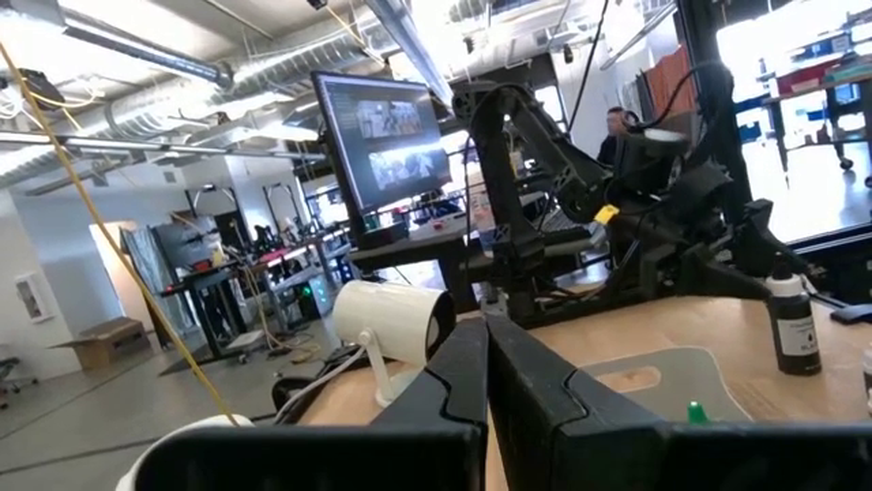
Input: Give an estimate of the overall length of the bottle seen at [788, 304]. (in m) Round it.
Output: 0.12 meters
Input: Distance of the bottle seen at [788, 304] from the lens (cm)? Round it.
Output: 43 centimeters
